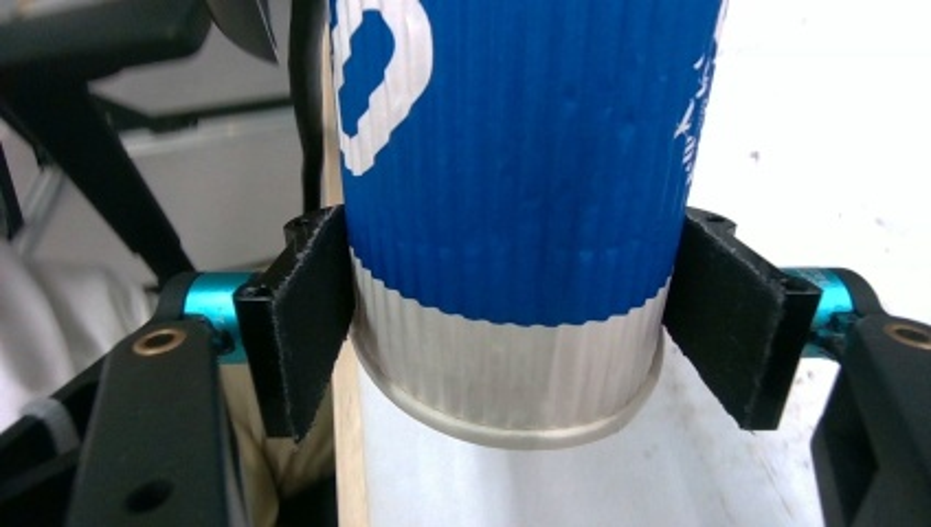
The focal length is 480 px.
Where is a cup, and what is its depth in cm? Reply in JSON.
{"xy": [521, 104], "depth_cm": 6.6}
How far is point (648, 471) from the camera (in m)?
0.199
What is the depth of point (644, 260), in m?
0.082
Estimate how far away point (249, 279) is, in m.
0.081
